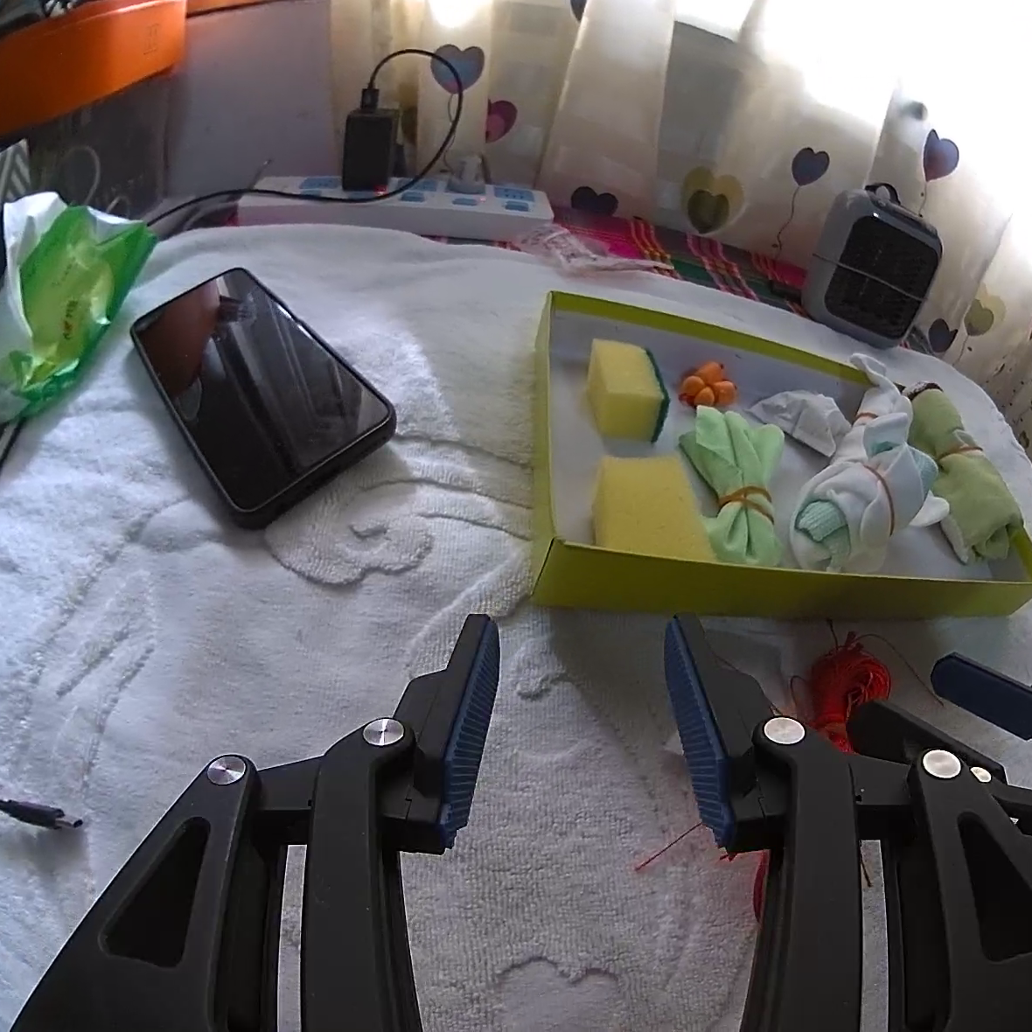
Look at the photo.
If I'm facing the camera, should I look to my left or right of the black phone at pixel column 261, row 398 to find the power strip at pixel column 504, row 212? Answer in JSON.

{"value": "left"}

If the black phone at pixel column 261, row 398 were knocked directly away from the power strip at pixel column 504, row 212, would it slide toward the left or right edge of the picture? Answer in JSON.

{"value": "left"}

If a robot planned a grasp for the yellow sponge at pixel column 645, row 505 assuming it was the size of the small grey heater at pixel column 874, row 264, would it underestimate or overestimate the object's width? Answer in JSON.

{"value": "overestimate"}

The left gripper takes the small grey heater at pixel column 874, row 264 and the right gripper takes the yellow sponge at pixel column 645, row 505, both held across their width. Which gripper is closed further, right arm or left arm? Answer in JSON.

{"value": "right arm"}

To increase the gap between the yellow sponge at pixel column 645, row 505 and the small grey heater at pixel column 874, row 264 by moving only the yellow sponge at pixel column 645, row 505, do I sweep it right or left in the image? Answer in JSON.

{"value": "left"}

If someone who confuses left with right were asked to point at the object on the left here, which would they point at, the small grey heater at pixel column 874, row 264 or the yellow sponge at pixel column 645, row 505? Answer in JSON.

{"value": "the small grey heater"}

